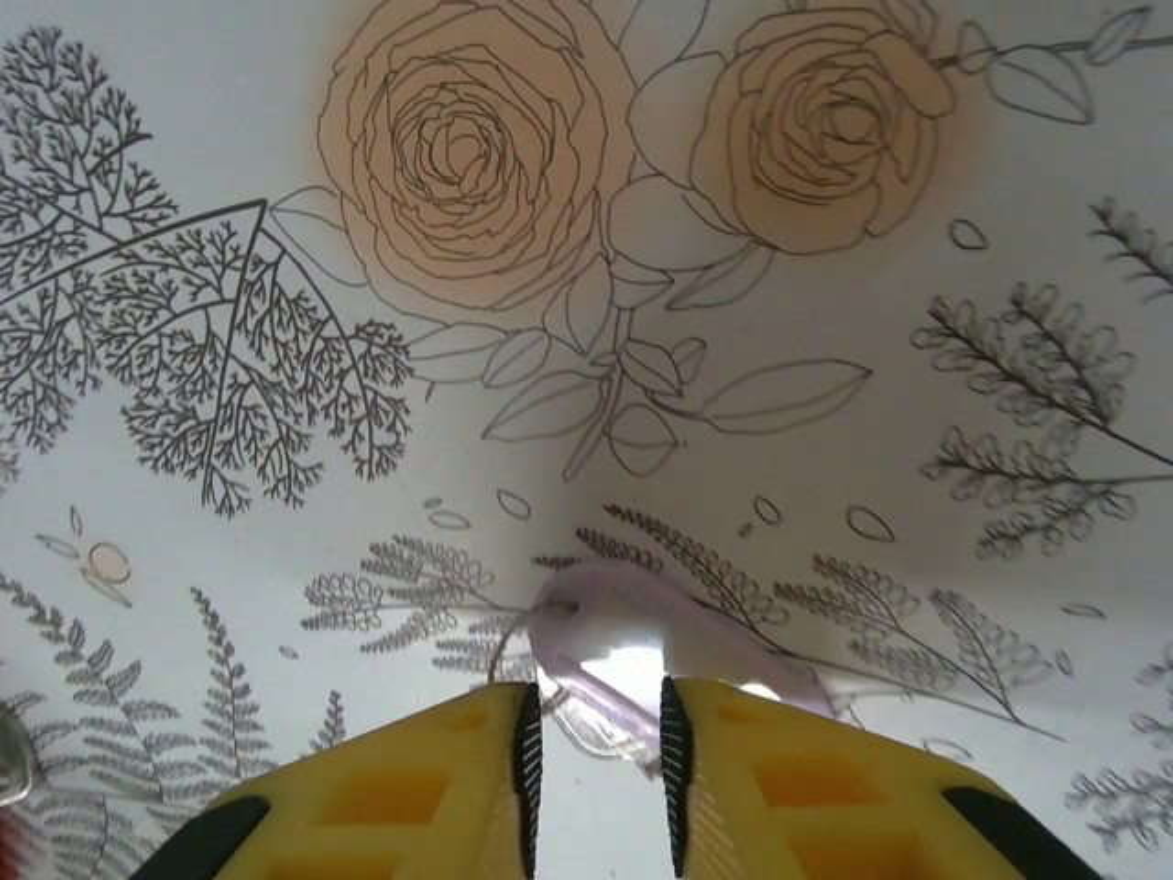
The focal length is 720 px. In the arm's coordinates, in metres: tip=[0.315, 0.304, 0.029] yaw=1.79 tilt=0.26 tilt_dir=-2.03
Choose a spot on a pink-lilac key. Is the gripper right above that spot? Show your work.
Pink-lilac key: pixel (614, 642)
Where the gripper would land: (616, 659)
Error right in the image ≈ 0.000 m
Error up in the image ≈ 0.003 m
Image right, in the arm's axes = (cos(yaw), sin(yaw)) = (cos(1.79), sin(1.79)) = (-0.217, 0.976)
Image up, in the arm's axes = (-sin(yaw), cos(yaw)) = (-0.976, -0.217)
Move = error right · image right + error up · image up = 0.000 · (-0.217, 0.976) + 0.003 · (-0.976, -0.217) = (-0.003, -0.001) m
Goal = tip + move = (0.315, 0.304) + (-0.003, -0.001) = (0.312, 0.303) m
Length of the move = √((-0.003)² + (-0.001)²) = 0.003 m
Lined up (within 0.02 m)? 0.003 < 0.02, so yes
